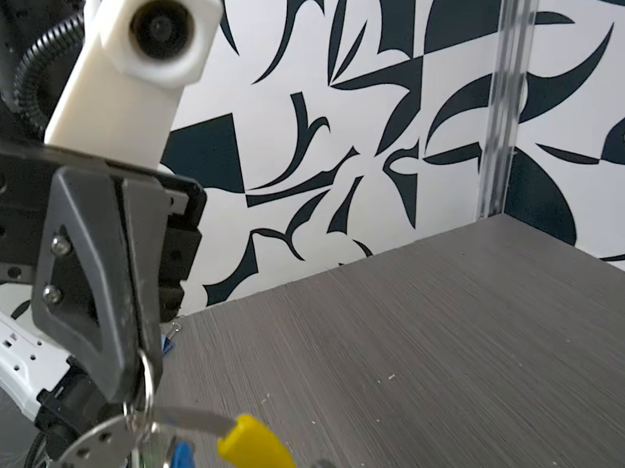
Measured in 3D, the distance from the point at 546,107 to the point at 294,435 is 25.2 in.
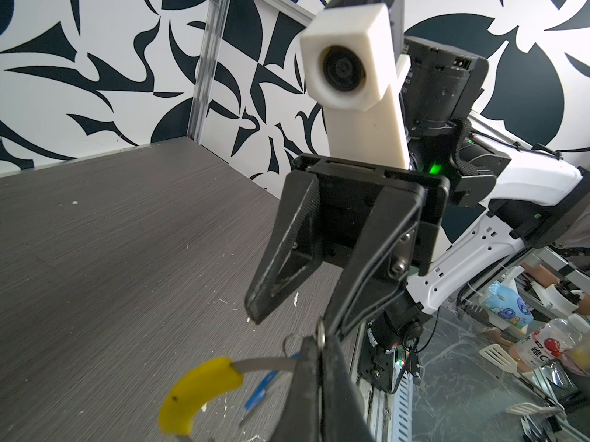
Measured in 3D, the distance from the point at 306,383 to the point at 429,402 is 22.2 in.
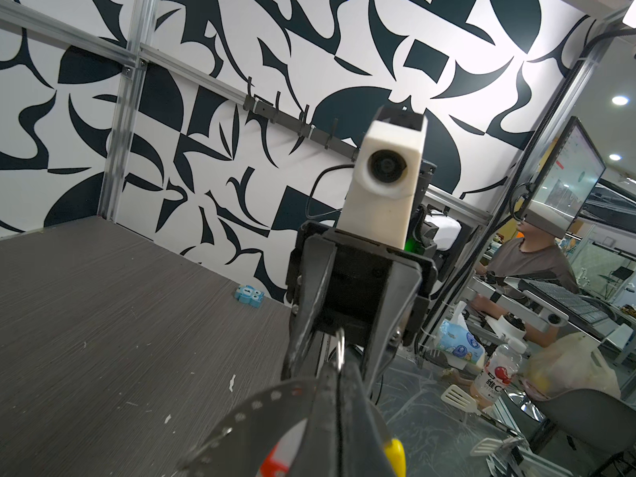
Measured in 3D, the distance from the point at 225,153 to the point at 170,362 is 19.7 in.
